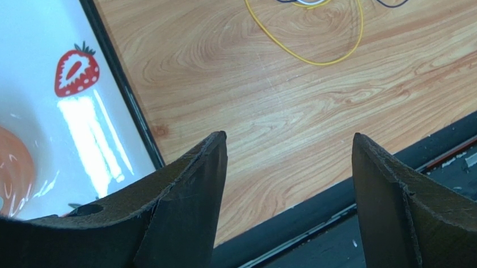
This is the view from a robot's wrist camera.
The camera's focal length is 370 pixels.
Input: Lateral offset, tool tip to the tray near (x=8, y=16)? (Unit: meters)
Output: Approximately 0.208 m to the left.
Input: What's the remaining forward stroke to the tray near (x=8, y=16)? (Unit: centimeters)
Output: Something like 13.3 cm.
